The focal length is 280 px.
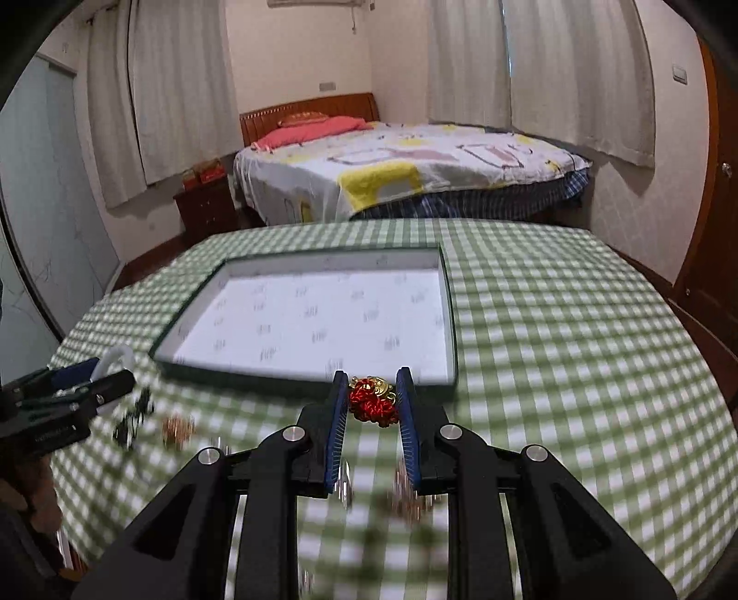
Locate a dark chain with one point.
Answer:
[137, 417]

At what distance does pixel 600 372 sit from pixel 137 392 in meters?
0.512

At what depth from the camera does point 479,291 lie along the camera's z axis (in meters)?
0.322

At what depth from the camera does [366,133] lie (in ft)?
5.358

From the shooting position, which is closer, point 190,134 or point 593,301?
point 593,301

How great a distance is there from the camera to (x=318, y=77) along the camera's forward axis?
198.9 centimetres

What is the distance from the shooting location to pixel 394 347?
268 millimetres

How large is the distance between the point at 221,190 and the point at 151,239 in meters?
0.894

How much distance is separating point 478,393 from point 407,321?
0.108m

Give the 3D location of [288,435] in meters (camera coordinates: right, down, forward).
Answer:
(-0.025, 0.038, 0.076)

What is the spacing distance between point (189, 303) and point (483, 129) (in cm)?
191.1

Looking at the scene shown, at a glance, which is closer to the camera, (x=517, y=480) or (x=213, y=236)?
(x=517, y=480)

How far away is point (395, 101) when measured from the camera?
2135 mm

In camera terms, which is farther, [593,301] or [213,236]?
[213,236]

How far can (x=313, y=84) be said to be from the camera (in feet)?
6.615

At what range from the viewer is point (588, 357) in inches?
8.74

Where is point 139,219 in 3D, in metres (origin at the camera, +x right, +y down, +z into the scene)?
(-2.052, -0.791, 1.762)

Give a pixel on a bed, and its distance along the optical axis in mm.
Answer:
(405, 171), 626 mm

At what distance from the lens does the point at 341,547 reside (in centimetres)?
13.4
